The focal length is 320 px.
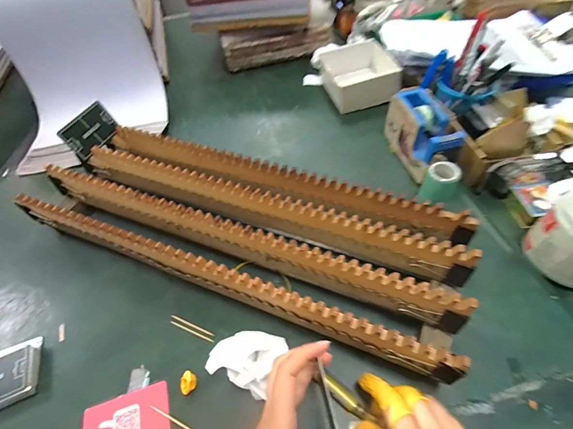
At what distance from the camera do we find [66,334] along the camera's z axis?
0.391 meters

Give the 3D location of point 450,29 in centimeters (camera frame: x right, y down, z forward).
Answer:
(34.6, -39.2, 68.4)

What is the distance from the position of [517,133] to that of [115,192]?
58.2 centimetres

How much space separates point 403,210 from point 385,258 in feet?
0.204

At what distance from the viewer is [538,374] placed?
12.87 inches

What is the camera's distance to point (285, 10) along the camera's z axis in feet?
2.254

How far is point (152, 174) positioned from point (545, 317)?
0.525 m

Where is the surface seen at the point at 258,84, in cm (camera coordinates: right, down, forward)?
(-6.3, -28.7, 71.4)

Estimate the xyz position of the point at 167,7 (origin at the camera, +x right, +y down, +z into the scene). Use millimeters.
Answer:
(-847, -1473, 2294)

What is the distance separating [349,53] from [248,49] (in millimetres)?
226

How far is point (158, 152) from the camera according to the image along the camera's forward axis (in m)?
0.507

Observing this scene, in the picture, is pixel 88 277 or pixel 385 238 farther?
pixel 88 277

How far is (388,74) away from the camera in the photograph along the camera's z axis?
58.5 cm

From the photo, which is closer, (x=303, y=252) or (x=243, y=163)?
(x=303, y=252)

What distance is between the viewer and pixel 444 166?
423 millimetres

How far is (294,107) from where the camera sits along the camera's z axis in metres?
0.640

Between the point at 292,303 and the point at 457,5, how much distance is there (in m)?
0.884

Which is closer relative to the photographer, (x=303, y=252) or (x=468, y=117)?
(x=303, y=252)

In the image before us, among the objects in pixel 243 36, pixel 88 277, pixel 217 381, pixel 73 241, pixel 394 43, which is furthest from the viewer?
pixel 243 36

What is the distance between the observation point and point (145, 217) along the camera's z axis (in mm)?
443

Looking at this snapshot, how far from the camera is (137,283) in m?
0.421

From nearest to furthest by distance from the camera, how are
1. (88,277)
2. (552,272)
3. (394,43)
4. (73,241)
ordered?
1. (552,272)
2. (88,277)
3. (73,241)
4. (394,43)

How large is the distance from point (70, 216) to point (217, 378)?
0.270 meters
